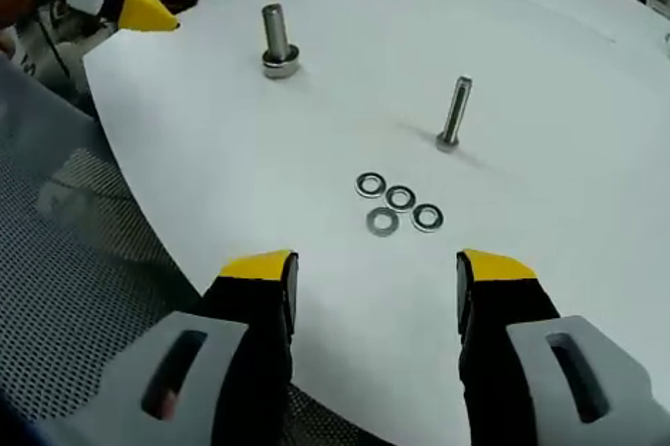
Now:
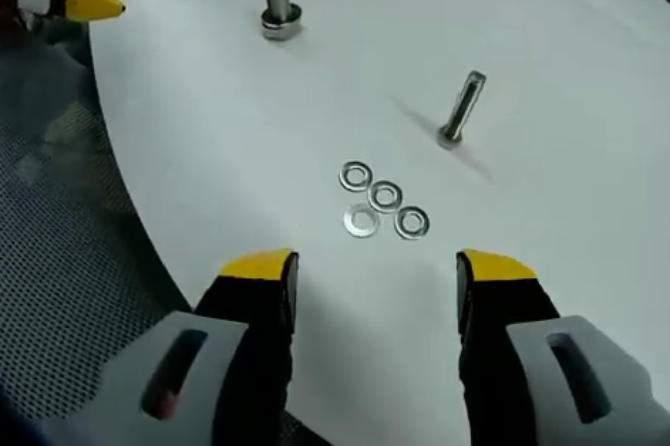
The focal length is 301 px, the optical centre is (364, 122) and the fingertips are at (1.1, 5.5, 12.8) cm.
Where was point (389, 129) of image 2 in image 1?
[392, 142]
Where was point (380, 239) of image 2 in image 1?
[399, 235]
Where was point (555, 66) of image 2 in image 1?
[532, 70]
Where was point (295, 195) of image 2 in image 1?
[316, 207]
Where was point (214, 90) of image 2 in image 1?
[225, 126]
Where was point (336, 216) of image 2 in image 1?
[357, 220]
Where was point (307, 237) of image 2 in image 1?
[333, 243]
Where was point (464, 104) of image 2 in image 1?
[456, 109]
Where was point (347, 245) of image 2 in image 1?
[368, 244]
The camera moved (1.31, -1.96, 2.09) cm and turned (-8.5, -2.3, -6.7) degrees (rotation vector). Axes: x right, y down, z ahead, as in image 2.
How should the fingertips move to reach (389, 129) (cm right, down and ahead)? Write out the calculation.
Match in image 1: (392, 142)
Lens distortion: small
Corrected for the turn = (392, 142) rotated by (8.5, 2.3, 6.7) degrees = (404, 101)
Disparity in y = 101 − 129 = -28 px
Pixels from centre = 101 − 122 = -21 px
Depth = (focal length × move down − pixels from centre × move ahead) / disparity = (301 × (-1.96) − (-21) × 2.09) / (-28) = (-589.96 − (-43.89)) / (-28) = -546.07 / (-28) = 19.5 cm
Right of the camera = (x − centre x) × depth / focal length = (389 − 364) × 19.5 / 301 = 1.6 cm
Down from the camera = (y − centre y) × depth / focal length = (129 − 122) × 19.5 / 301 = 0.5 cm
From the fingertips = (right, down, depth) − fingertips = (1.6, 0.5, 19.5) − (1.1, 5.5, 12.8) = (0.5, -5.0, 6.7) cm
Between the fingers? no
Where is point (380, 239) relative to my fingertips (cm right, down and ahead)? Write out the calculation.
Match in image 1: (399, 235)
Lens distortion: small
Corrected for the turn = (399, 235) rotated by (8.5, 2.3, 6.7) degrees = (399, 191)
Disparity in y = 191 − 239 = -48 px
Pixels from centre = 191 − 122 = 69 px
Depth = (focal length × move down − pixels from centre × move ahead) / disparity = (301 × (-1.96) − 69 × 2.09) / (-48) = (-589.96 − 144.21) / (-48) = -734.17 / (-48) = 15.3 cm
Right of the camera ≈ 0.8 cm
Down from the camera ≈ 6.3 cm
From the fingertips = (right, down, depth) − fingertips = (0.8, 6.3, 15.3) − (1.1, 5.5, 12.8) = (-0.3, 0.8, 2.5) cm
Between the fingers? no
